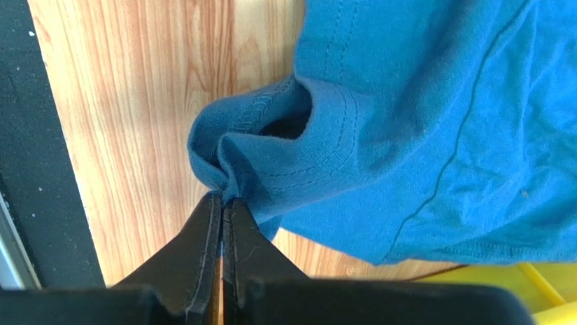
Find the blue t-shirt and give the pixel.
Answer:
(451,111)

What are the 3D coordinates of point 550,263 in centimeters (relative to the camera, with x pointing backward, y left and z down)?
(-34.4, -18.0, 7.0)

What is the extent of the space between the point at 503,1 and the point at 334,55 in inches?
2.60

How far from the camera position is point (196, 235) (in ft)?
0.338

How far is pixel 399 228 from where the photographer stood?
28.0 cm

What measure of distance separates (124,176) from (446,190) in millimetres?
174

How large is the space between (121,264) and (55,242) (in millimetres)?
38

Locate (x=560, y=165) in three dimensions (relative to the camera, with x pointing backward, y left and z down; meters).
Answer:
(-0.285, -0.155, 0.002)

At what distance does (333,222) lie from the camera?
25.6 cm

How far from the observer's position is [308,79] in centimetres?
17.2

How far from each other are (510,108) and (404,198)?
0.069 metres

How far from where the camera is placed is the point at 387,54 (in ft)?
0.610

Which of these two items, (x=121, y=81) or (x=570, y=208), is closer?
(x=121, y=81)

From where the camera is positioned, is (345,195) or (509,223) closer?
(345,195)

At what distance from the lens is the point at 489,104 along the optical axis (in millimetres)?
228

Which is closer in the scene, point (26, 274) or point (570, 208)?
point (26, 274)

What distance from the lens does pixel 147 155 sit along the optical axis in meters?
0.190

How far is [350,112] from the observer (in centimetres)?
16.4
